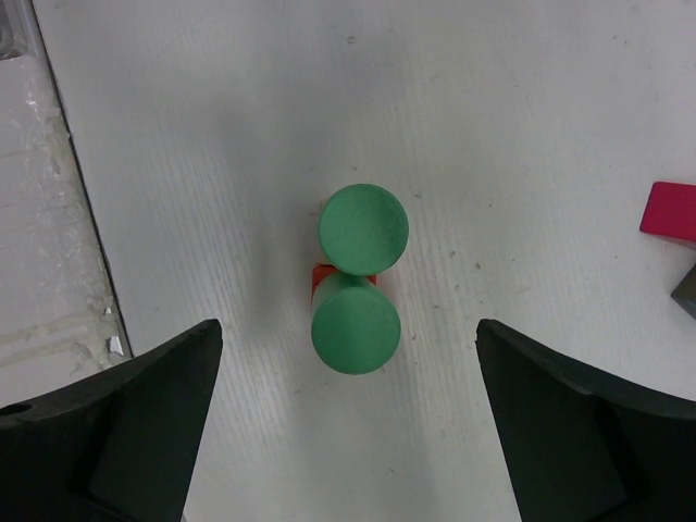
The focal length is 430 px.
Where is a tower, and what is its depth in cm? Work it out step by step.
Location: (359, 272)
Edges: (351, 373), (365, 184)
Size in pixels = sqrt((365 - 351)^2 + (373 - 184)^2) = 190 px
Physical size: about 6.0 cm
Depth = focal length * physical size / size in pixels = 430 * 6.0 / 190 = 13.6 cm
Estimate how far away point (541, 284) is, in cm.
23.3
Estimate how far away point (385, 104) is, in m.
0.218
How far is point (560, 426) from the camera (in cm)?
9.0
